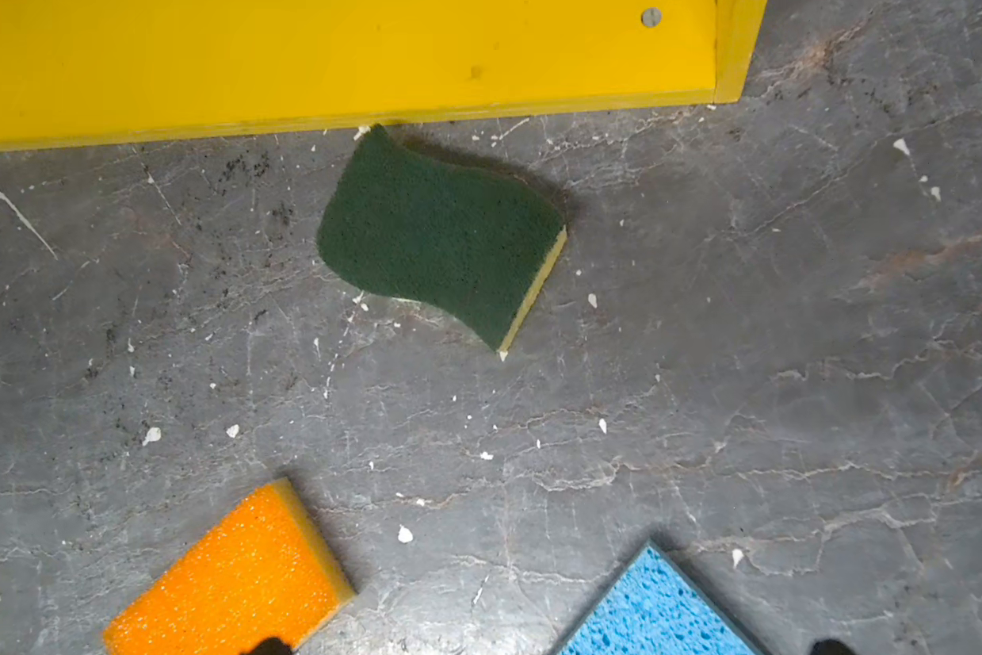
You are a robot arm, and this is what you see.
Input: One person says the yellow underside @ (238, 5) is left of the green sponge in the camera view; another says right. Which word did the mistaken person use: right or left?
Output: right
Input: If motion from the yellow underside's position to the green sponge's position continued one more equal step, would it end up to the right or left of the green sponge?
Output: right
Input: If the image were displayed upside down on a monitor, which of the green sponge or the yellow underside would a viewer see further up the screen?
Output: the green sponge
